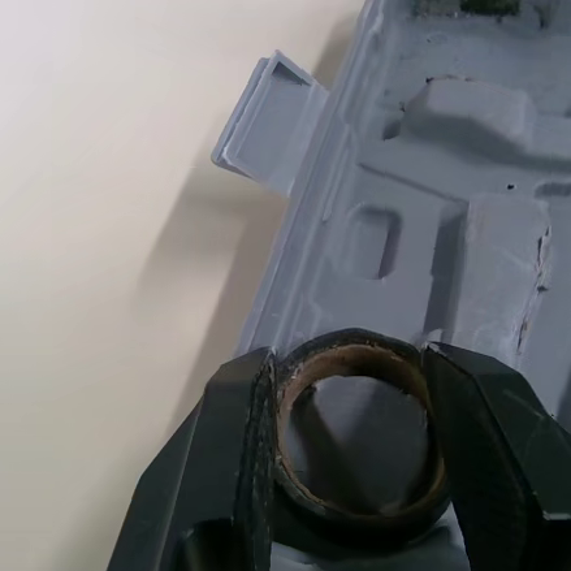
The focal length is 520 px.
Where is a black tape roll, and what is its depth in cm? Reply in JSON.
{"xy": [349, 351], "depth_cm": 10.7}
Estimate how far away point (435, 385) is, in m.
0.09
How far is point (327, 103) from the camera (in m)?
0.14
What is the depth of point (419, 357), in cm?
10.4
